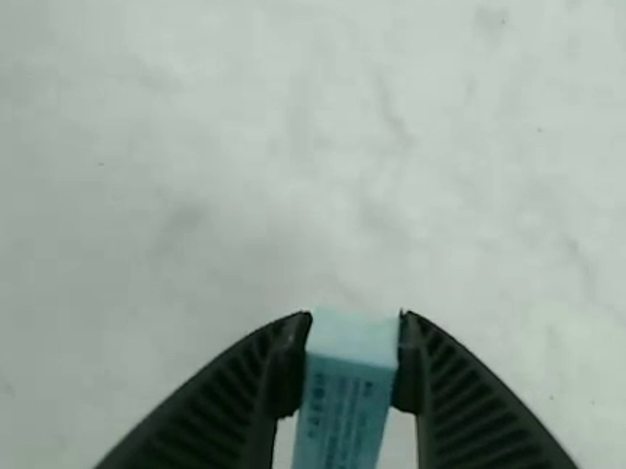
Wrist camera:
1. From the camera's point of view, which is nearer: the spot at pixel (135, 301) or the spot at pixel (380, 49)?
The spot at pixel (380, 49), by the look of it.
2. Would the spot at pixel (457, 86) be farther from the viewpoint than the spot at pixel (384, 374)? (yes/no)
yes
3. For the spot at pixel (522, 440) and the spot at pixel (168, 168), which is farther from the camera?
The spot at pixel (168, 168) is deeper.
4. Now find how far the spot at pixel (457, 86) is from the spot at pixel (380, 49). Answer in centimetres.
2.1 centimeters or so.
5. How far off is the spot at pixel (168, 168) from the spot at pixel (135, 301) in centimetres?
Close to 4.3 centimeters.
